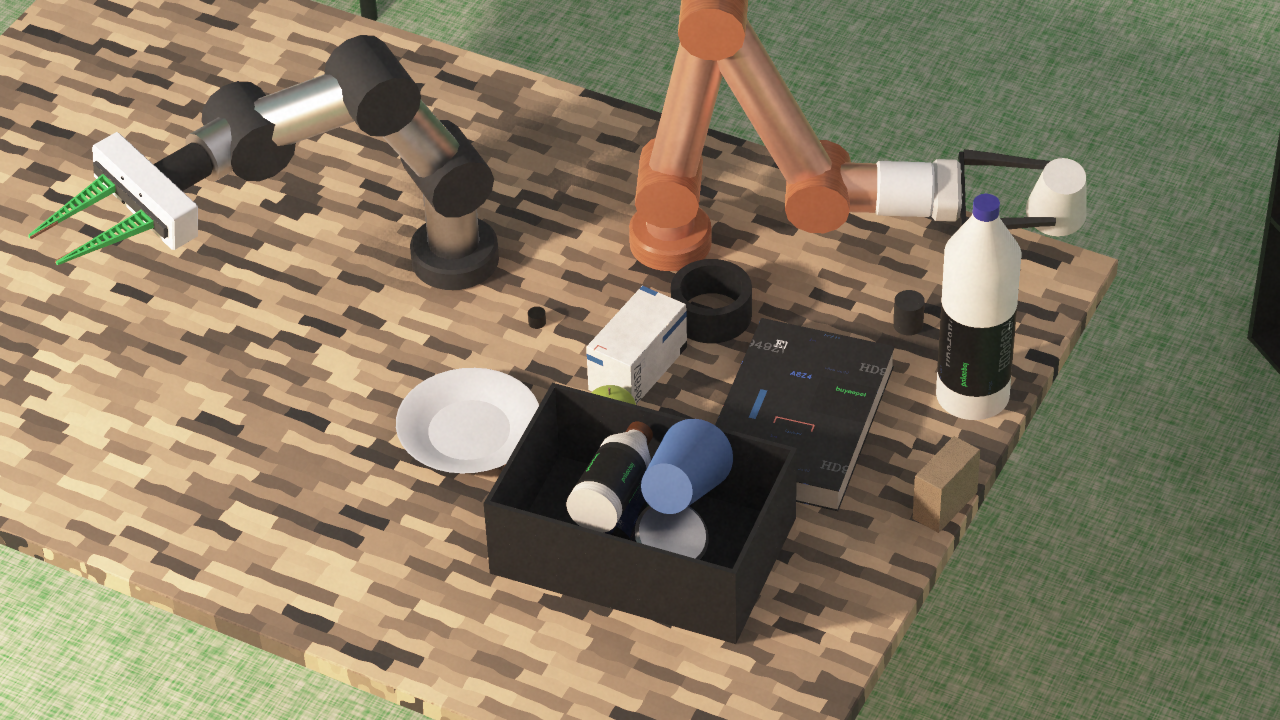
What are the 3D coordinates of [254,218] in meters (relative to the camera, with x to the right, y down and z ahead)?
(-0.492, -0.181, 4.085)

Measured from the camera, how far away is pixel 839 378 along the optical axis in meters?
3.81

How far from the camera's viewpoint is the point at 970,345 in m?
3.72

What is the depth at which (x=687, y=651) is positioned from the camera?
356.8 centimetres

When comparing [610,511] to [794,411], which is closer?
[610,511]

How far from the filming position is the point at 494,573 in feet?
11.98

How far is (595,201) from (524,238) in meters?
0.11

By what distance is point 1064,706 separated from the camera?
4385 mm

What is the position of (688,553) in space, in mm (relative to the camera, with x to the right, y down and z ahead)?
(54, 216, 3578)

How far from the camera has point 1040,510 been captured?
4.64 meters

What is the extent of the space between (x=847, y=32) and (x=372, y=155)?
1.45 meters

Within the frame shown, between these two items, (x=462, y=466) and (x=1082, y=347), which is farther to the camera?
(x=1082, y=347)

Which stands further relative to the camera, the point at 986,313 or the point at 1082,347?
the point at 1082,347

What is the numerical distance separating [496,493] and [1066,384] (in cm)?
147.1

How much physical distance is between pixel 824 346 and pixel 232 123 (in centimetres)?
75.4

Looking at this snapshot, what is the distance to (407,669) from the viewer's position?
356.0cm

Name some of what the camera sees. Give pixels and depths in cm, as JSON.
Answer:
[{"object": "cup", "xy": [1060, 197], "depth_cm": 387.9}, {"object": "box", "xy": [638, 343], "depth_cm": 380.4}]

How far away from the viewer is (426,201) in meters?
3.92
